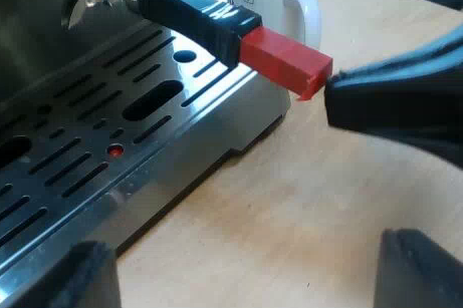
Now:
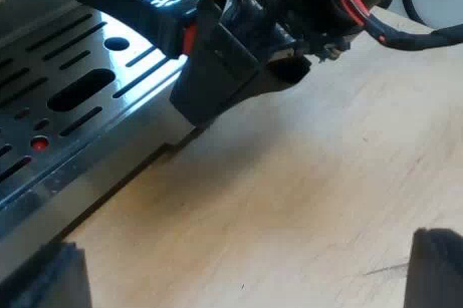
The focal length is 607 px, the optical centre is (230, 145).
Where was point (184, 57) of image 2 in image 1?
[243, 66]
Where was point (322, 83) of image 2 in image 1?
hidden
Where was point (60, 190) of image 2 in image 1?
[134, 192]
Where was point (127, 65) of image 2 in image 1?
[194, 76]
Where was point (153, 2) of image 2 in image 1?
[211, 15]
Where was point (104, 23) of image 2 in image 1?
[173, 38]
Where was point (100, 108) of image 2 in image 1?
[170, 117]
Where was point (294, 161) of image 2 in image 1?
[359, 163]
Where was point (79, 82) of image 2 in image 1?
[150, 94]
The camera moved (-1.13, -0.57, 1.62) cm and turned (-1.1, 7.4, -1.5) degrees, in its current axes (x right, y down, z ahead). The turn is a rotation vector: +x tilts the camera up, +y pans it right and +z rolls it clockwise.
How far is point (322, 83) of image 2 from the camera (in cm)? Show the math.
Match in image 1: hidden, so can't triangulate
Estimated depth ≈ 54.9 cm
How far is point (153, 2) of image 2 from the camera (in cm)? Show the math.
Match in image 1: (211, 15)
Lens distortion: small
Corrected for the turn = (211, 15) rotated by (1.1, -7.4, 1.5) degrees = (135, 0)
Shift in x = 135 − 153 = -18 px
Pixels from centre = 135 − 230 = -95 px
Depth = (focal length × move right − pixels from centre × move ahead) ÷ shift = (607 × (-1.13) − (-95) × 1.62) ÷ (-18) = (-685.91 − (-153.9)) ÷ (-18) = -532.01 ÷ (-18) = 29.6 cm
